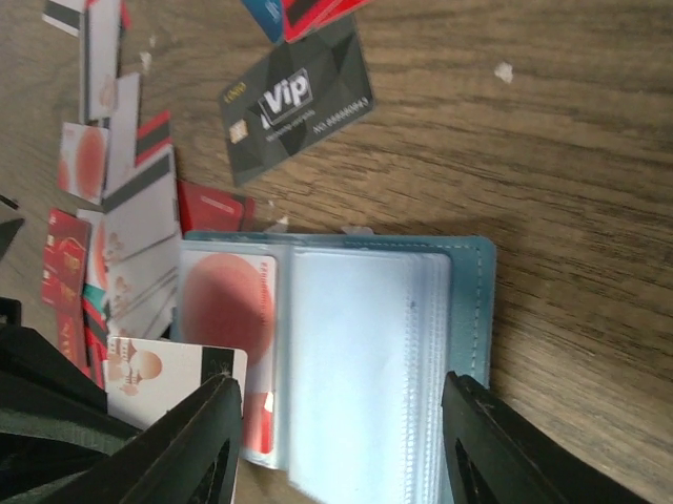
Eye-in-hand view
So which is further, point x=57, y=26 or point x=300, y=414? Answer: point x=57, y=26
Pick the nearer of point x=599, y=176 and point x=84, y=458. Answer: point x=599, y=176
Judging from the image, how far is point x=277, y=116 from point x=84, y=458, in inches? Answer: roughly 6.6 inches
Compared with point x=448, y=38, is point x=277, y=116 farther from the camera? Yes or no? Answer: yes
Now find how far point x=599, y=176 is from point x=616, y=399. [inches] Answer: roughly 2.4 inches
